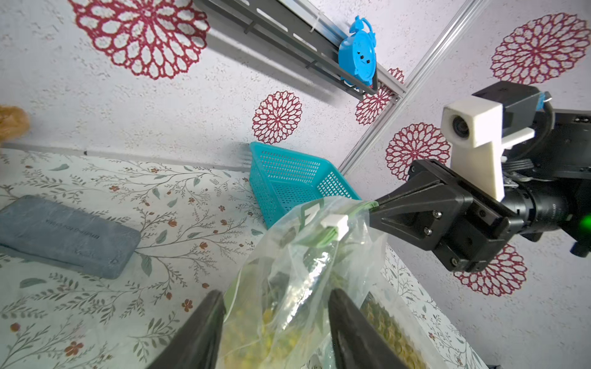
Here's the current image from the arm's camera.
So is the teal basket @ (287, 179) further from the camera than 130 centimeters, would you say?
No.
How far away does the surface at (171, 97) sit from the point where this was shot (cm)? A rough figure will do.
Its depth is about 45 centimeters.
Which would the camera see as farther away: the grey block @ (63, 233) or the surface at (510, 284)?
I'd go with the surface at (510, 284).
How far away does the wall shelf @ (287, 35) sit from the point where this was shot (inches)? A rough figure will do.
Looks like 14 inches.
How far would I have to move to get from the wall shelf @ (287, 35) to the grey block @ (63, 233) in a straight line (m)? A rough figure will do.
Around 0.43 meters.
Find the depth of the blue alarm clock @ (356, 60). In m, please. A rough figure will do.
Around 0.47 meters.
